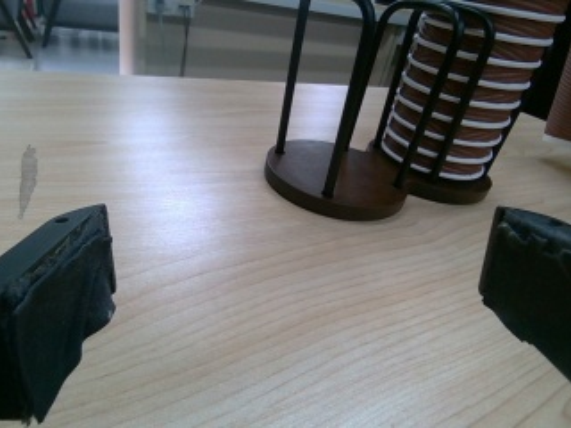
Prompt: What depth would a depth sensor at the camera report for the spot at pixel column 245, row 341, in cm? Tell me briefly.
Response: 15.9 cm.

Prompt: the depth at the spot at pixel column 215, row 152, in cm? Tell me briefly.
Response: Depth: 31.0 cm.

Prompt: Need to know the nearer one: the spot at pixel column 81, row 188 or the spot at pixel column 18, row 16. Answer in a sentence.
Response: The spot at pixel column 81, row 188 is closer.

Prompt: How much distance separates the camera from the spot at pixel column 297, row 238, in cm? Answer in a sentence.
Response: The spot at pixel column 297, row 238 sits about 23.1 cm away.

